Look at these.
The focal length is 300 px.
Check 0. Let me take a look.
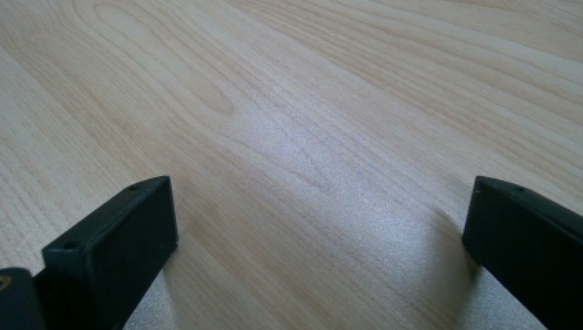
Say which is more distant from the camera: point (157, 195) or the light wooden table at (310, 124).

the light wooden table at (310, 124)

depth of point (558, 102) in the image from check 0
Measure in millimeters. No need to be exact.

119 mm

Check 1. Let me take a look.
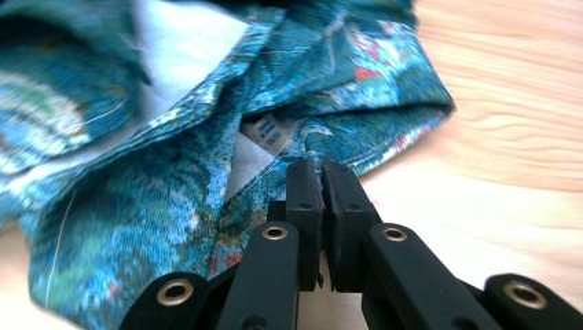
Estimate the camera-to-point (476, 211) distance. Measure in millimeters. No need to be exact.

112 mm

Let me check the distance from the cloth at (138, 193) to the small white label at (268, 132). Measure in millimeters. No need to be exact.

51 mm

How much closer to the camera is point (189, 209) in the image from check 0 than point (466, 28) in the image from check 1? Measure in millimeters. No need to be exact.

71 mm

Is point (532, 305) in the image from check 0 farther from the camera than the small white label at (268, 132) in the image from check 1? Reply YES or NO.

NO

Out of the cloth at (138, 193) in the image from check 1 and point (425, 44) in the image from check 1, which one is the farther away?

point (425, 44) in the image from check 1

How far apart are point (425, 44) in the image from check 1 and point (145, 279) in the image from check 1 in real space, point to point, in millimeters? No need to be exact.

172 mm

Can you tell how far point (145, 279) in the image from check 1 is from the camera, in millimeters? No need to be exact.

85 mm

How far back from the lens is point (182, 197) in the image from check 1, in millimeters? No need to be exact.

96 mm

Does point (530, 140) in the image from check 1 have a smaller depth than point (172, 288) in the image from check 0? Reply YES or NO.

NO

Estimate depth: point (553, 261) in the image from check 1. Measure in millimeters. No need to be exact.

102 mm

